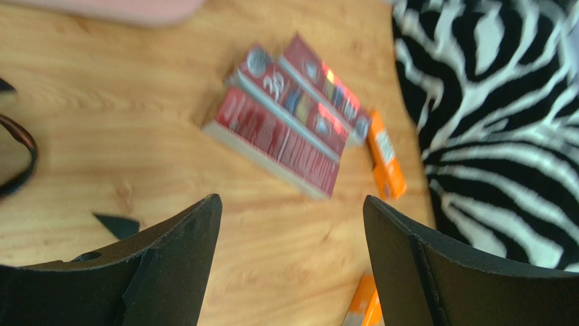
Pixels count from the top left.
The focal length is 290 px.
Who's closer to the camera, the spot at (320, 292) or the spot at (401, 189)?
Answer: the spot at (320, 292)
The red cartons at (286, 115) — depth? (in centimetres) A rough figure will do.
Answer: approximately 39 centimeters
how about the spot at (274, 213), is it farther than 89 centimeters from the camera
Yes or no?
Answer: no
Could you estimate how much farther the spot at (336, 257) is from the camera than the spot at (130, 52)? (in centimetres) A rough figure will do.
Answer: approximately 14 centimeters
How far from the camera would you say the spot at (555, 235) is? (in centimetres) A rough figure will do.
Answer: approximately 55 centimeters
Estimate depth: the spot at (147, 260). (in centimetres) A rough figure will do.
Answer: approximately 7 centimeters
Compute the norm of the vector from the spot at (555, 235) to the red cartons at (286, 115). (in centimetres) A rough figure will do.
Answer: approximately 56 centimeters
